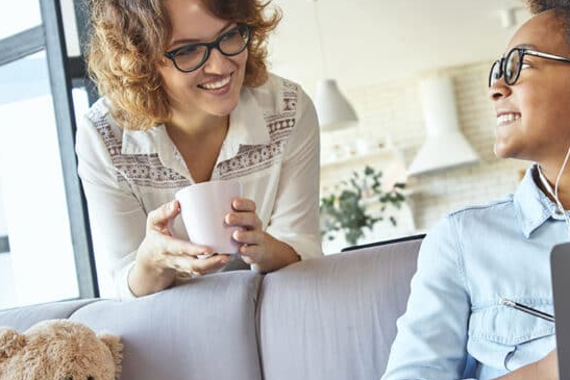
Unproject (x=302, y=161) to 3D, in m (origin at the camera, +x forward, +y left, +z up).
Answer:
(2.00, -0.04, 0.06)

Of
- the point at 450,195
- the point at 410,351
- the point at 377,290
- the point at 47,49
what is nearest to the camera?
the point at 410,351

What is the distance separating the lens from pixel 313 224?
198 centimetres

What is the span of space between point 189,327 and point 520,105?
2.48 ft

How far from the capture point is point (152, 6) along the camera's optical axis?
1.85 m

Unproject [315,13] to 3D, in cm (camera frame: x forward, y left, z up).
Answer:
(697, -22, 126)

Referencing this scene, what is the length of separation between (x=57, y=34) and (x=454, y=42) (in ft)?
20.4

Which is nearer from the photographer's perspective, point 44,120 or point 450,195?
point 44,120

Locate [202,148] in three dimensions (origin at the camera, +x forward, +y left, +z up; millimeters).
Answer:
(2009, 168, 85)

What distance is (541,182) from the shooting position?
1431 millimetres

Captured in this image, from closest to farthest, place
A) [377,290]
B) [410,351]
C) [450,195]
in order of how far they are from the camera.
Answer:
1. [410,351]
2. [377,290]
3. [450,195]

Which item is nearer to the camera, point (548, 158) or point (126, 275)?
point (548, 158)

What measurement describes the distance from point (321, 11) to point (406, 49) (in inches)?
73.7

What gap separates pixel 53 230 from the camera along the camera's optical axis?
122 inches

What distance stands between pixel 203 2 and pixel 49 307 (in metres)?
0.69

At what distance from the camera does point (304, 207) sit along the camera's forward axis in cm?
197

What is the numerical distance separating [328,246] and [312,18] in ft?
8.02

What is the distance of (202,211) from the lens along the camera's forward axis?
1.54 m

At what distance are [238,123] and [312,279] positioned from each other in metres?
0.37

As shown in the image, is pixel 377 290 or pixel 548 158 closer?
pixel 548 158

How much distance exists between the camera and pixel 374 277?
5.70 ft

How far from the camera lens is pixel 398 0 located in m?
7.02

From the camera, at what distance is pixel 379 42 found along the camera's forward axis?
821cm
